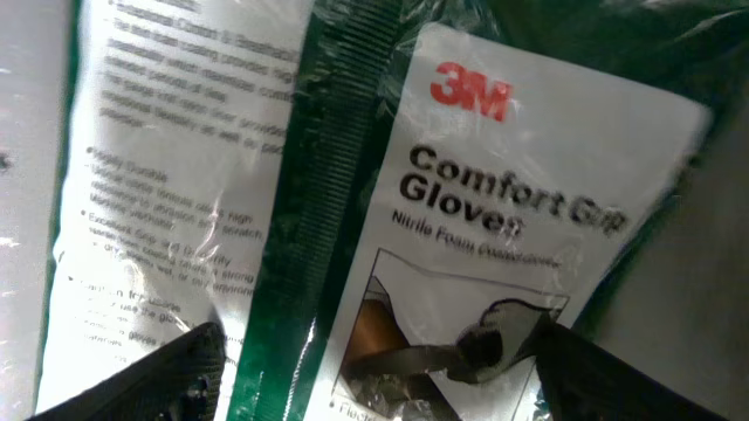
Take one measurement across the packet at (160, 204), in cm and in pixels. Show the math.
True size ≈ 5.1 cm
Edge pixels: (62, 195), (269, 215)
Size in the image = √((269 - 62)² + (215 - 195)²) = 208 px
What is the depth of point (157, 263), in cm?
9.3
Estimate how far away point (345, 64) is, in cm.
8.0
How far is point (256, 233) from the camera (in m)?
0.09
